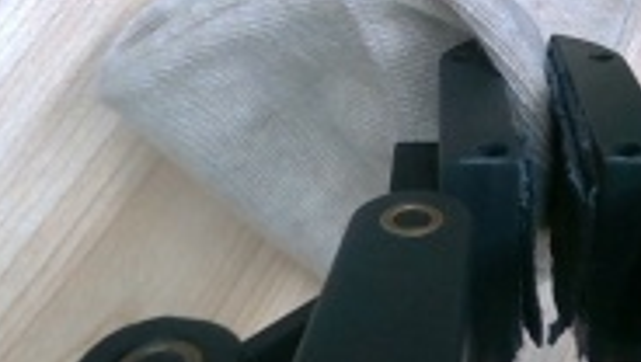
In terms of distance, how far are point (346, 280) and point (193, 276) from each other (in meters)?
0.09

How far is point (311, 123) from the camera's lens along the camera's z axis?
0.12 metres

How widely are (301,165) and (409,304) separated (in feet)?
0.22

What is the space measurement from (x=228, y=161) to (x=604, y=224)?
7.2 centimetres

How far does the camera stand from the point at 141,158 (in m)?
0.15

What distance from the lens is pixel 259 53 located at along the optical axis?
0.377ft

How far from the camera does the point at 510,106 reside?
90 mm

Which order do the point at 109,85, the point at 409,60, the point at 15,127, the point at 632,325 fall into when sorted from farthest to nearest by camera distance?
the point at 15,127, the point at 109,85, the point at 409,60, the point at 632,325

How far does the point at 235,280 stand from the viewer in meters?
0.15

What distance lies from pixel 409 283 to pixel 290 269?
3.50 inches

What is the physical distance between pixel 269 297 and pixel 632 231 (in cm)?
9.1

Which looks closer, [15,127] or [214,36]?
[214,36]

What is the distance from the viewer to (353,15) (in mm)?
106

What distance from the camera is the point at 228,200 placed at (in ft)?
0.48

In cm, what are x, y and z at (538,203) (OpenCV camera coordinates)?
(2.7, 0.3, 9.3)

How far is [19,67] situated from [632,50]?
126 millimetres

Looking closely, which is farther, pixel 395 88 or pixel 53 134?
pixel 53 134

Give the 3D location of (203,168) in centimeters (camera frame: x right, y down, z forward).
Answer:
(-1.9, -0.2, 13.7)

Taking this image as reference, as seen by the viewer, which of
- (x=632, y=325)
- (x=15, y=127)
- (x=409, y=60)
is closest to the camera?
(x=632, y=325)

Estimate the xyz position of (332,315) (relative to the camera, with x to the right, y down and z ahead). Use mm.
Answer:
(1, 11, 64)

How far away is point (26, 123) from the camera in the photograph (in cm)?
14.8

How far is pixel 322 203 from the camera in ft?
0.43

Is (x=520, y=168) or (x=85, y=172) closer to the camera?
(x=520, y=168)
